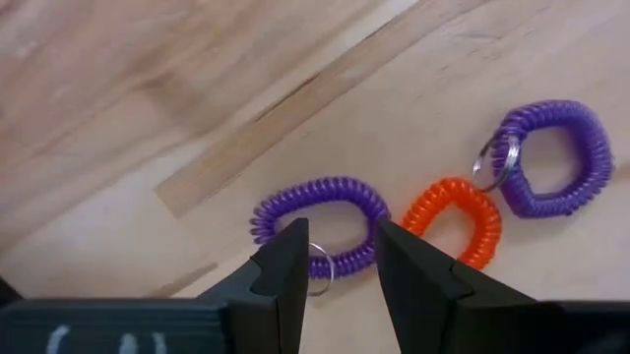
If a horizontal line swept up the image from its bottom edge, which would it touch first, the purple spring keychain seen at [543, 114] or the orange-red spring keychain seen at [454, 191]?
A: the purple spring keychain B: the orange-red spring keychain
B

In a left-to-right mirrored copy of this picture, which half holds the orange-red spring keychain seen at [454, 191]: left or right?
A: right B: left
B

